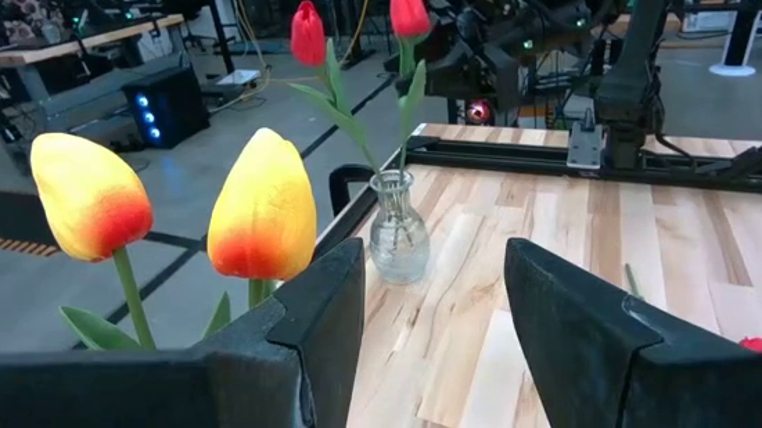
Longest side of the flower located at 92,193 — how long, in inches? 1.7 inches
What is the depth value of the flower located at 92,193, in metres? 0.144 metres
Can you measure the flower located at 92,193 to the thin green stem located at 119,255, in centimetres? 2.3 centimetres
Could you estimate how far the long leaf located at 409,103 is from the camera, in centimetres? 43.5 centimetres
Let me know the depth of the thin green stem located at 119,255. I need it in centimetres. 15.2 centimetres
